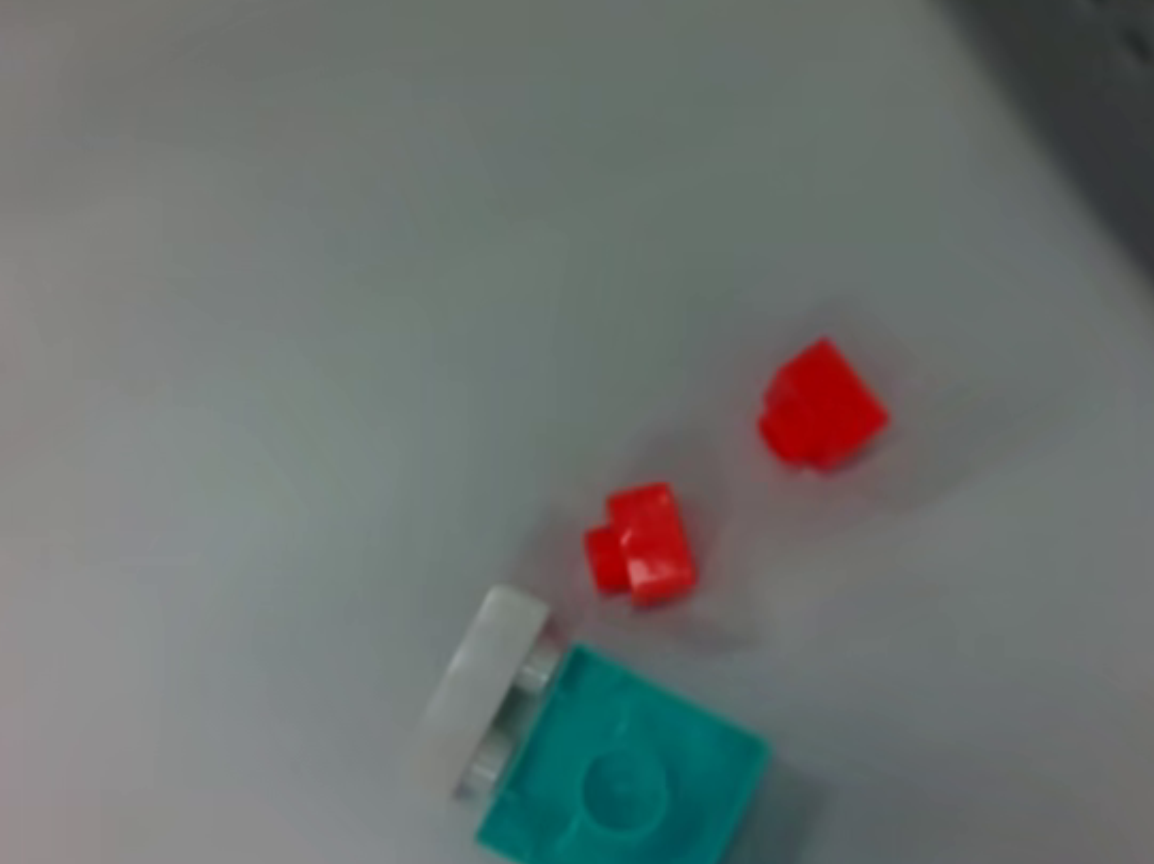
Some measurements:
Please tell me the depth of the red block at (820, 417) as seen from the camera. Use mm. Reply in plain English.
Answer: Seen from the camera, the red block at (820, 417) lies at a depth of 191 millimeters.
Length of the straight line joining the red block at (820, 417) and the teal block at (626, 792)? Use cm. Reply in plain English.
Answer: The teal block at (626, 792) lies at a distance from the red block at (820, 417) of about 6.2 centimeters.
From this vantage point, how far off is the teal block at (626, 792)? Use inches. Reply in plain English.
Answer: The depth of the teal block at (626, 792) is 7.3 inches.
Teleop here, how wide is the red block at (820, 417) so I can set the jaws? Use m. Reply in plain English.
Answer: To fit around the red block at (820, 417), the fingers should spread 0.017 meters.
